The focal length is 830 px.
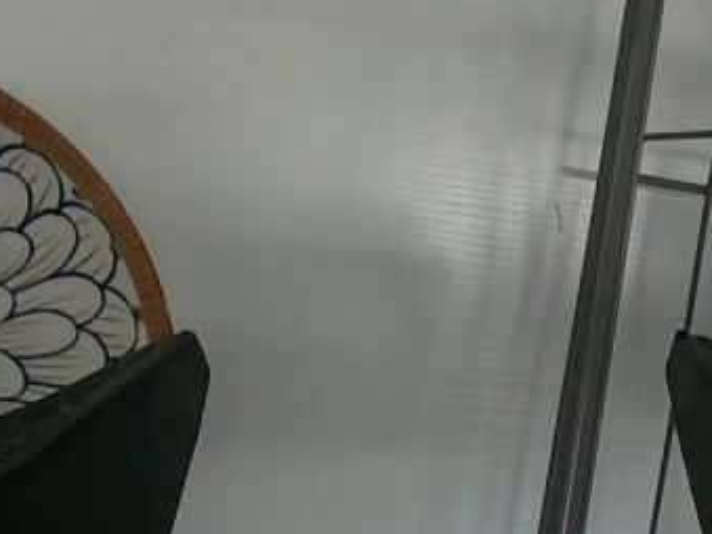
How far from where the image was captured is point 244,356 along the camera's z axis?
0.304 metres

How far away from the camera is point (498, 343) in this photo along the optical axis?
306 millimetres

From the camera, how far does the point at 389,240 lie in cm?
30.2

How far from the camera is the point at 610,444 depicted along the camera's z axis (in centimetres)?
31.0

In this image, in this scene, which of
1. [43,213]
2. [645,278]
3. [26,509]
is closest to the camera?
[26,509]

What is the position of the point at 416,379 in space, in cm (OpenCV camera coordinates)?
(2.3, 4.2, 30.7)

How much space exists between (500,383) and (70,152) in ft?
0.548

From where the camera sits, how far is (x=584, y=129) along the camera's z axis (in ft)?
0.987

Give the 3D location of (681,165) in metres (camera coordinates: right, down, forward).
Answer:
(0.125, -0.039, 0.303)

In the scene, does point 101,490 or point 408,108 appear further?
point 408,108

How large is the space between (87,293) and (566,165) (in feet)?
0.572

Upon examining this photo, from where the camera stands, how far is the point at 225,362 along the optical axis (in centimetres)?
30.4

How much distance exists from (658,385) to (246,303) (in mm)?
159

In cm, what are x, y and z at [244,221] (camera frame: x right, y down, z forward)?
(-3.9, -1.6, 30.1)

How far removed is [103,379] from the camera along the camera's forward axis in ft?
0.403

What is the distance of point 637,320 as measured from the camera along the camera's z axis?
30.6cm

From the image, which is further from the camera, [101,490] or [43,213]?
[43,213]

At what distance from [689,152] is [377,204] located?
122 mm

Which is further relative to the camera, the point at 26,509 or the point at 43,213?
the point at 43,213

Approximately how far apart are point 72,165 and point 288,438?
0.120 metres

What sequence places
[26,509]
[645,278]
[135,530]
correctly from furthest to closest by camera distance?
[645,278], [135,530], [26,509]

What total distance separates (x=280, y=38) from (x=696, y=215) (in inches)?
6.66

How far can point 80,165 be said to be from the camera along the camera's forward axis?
0.859 feet
